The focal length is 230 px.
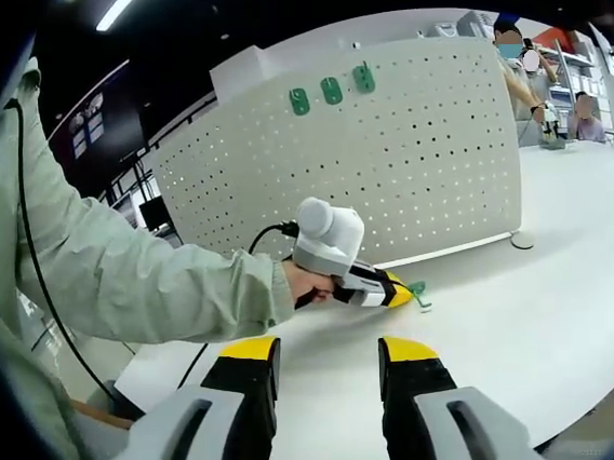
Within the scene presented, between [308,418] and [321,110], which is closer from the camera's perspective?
[308,418]

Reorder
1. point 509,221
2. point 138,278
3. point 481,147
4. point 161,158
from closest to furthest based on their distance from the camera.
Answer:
point 138,278 < point 481,147 < point 509,221 < point 161,158

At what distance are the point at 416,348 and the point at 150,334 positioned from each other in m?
0.248

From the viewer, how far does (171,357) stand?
0.337 meters

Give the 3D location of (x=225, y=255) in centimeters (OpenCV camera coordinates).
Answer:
(-17.6, 5.4, 47.0)

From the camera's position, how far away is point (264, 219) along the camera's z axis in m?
0.410

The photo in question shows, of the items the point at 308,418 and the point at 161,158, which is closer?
the point at 308,418

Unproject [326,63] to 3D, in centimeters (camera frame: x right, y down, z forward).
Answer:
(2.4, -25.0, 27.4)

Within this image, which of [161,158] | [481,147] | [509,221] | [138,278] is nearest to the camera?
[138,278]

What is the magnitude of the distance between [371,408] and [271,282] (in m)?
0.172

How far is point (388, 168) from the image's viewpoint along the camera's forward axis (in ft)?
1.062

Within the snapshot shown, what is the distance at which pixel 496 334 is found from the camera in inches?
6.96

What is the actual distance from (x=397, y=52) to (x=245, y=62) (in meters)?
2.887

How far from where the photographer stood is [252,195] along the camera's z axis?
395 mm

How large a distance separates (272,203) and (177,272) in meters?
0.223

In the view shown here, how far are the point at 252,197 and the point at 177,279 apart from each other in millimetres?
228

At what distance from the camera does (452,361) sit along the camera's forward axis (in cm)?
18.2

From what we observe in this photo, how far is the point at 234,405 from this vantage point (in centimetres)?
4.9

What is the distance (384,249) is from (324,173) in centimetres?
16.7

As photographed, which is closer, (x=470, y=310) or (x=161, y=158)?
(x=470, y=310)

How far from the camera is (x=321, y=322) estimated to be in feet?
1.073

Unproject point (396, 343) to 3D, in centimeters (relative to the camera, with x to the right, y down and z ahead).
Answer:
(4.0, 5.2, 8.9)

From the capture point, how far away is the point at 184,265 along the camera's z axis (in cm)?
20.7
